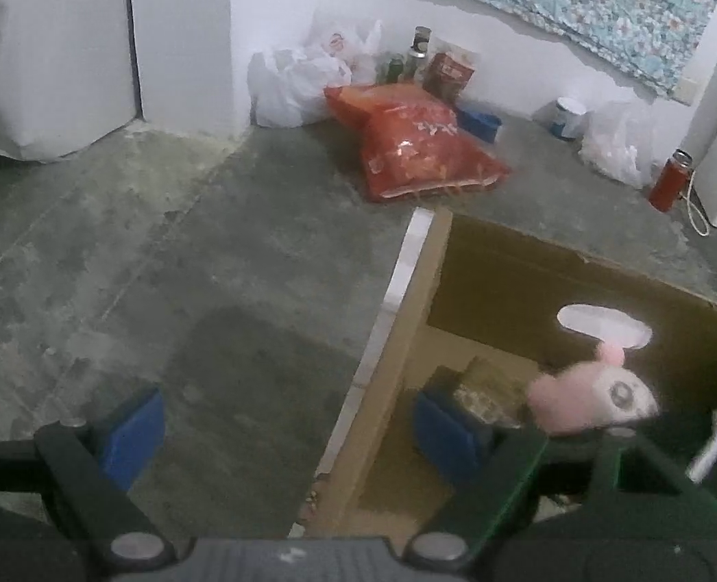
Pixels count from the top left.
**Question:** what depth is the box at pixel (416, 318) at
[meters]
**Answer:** 0.274 m

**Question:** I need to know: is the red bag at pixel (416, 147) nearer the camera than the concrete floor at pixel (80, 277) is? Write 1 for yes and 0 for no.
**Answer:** 0

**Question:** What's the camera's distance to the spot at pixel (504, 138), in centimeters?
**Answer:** 151.2 cm

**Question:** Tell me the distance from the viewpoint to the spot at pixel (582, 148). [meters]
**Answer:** 1.530 m

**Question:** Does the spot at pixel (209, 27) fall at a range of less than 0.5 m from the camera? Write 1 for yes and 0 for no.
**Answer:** 0

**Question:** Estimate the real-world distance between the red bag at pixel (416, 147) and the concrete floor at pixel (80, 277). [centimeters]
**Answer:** 79.0 cm

